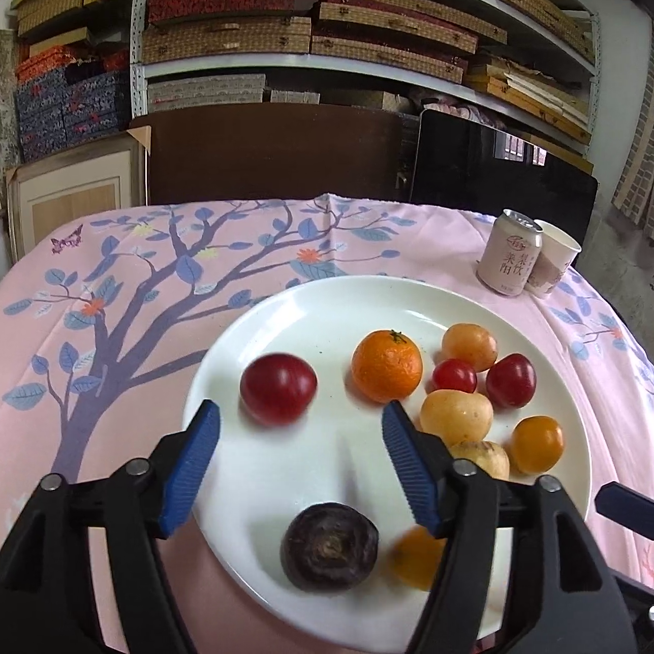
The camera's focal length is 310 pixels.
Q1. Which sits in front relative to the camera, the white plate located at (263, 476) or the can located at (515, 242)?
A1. white plate

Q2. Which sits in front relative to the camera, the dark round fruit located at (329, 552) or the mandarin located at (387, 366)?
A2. dark round fruit

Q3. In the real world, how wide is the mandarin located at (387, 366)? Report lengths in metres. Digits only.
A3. 0.043

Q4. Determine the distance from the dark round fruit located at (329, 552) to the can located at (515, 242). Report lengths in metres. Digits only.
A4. 0.334

